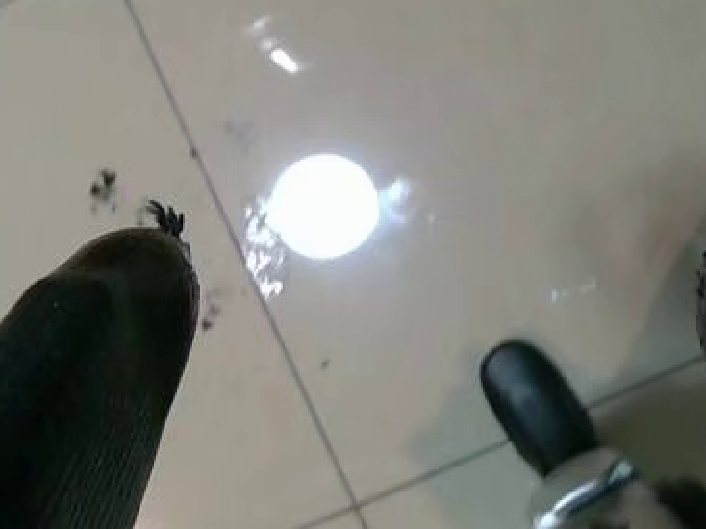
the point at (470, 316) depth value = 27 inches.
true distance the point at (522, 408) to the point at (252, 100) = 14 inches.
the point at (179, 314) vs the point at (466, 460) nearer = The point at (179, 314).
